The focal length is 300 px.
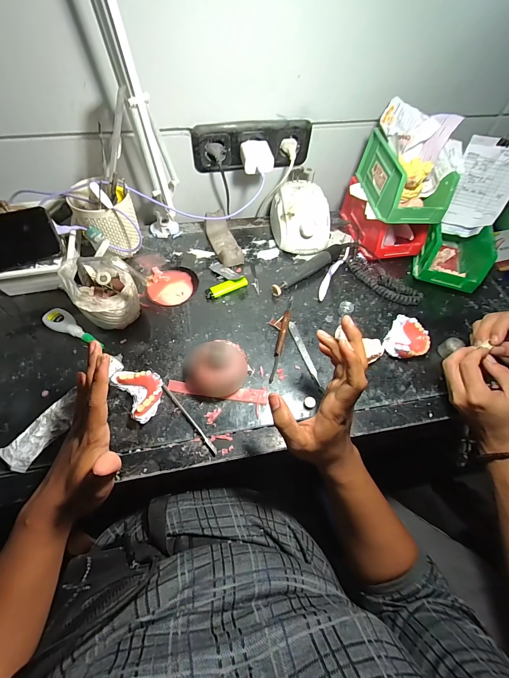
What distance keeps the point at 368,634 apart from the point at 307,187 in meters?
0.64

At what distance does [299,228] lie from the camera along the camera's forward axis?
55.4 cm

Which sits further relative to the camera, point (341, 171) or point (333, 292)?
point (341, 171)

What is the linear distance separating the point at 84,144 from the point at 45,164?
3.20 inches

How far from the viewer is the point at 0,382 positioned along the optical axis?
0.42m

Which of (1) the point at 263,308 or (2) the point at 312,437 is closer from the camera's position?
(2) the point at 312,437

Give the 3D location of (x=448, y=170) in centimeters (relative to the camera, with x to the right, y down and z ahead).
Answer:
(31.2, -27.1, 47.5)

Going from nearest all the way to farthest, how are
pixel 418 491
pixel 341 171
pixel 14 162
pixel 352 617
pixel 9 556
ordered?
pixel 352 617
pixel 9 556
pixel 14 162
pixel 341 171
pixel 418 491

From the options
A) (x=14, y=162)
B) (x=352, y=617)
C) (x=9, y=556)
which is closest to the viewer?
(x=352, y=617)

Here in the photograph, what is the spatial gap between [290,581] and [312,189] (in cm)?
61.6

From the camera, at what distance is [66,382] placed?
431 mm

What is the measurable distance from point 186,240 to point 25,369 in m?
0.36

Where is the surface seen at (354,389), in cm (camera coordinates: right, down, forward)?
(10.1, 5.1, 30.0)

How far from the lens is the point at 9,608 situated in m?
0.29

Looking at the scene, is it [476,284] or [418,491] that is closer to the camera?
[476,284]

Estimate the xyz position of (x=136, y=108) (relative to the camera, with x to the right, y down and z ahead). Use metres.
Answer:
(-0.163, -0.317, 0.406)

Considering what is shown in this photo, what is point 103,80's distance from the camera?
42.5 cm

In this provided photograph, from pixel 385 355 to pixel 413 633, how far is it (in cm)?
33.5

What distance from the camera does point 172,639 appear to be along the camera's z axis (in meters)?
0.25

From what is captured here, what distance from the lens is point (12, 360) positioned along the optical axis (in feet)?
1.45

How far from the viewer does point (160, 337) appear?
1.568 feet

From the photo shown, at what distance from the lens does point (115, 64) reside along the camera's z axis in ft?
1.27

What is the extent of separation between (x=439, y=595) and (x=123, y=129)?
793mm
